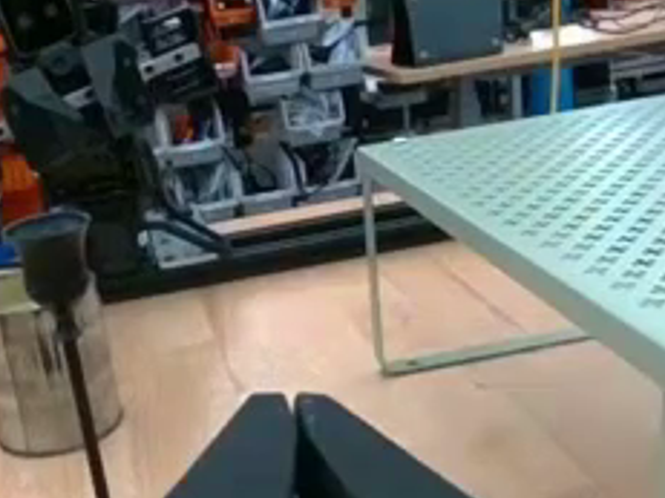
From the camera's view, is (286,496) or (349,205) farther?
(349,205)

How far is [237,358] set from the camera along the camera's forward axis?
61.2cm

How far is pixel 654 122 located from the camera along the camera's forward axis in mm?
505

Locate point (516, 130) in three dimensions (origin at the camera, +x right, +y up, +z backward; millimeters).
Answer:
(96, 63, -525)

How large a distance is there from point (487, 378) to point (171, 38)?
0.283 m

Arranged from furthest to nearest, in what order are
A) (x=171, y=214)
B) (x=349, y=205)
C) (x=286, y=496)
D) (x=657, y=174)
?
(x=349, y=205) > (x=171, y=214) > (x=657, y=174) > (x=286, y=496)

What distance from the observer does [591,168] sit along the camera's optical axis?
1.421ft

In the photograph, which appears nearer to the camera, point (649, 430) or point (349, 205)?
point (649, 430)

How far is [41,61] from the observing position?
55.0 cm

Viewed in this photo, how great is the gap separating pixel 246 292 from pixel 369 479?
2.157 feet

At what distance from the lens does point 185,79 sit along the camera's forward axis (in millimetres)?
594

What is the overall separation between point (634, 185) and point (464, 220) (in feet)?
0.233

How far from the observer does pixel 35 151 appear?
542 millimetres

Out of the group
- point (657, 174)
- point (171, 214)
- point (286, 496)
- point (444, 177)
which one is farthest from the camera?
point (171, 214)

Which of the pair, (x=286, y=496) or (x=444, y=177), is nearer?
(x=286, y=496)

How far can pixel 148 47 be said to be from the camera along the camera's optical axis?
0.581 meters

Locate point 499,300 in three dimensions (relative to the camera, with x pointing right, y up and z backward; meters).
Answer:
(0.110, -0.036, -0.658)

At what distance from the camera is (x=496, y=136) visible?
52.4cm

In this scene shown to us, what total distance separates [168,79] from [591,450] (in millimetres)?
329

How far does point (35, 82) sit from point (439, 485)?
501 millimetres

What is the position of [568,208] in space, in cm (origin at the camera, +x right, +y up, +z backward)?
(8.9, 1.5, -38.0)

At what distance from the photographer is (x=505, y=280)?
693 mm

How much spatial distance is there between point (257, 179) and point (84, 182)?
1.754 m
